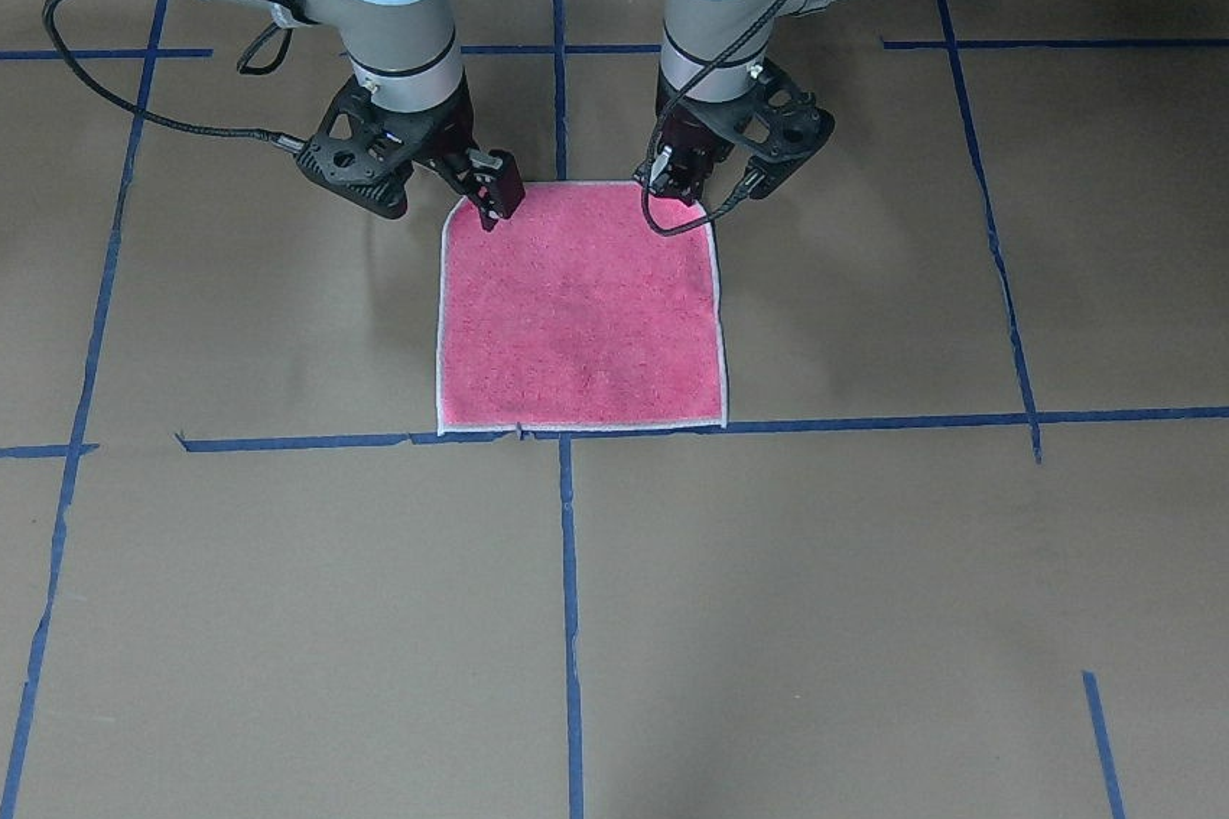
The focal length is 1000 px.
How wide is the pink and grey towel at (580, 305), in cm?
24.9
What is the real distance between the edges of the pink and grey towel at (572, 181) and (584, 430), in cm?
23.5
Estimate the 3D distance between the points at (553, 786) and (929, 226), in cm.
57.4
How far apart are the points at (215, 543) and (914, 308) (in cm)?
61.6
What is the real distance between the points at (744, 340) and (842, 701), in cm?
30.1
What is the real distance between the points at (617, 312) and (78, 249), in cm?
47.9
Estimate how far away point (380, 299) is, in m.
0.877
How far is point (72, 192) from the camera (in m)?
0.912
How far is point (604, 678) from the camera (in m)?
0.754
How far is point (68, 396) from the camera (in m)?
0.828
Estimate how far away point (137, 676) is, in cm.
74.6
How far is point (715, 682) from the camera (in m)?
0.756
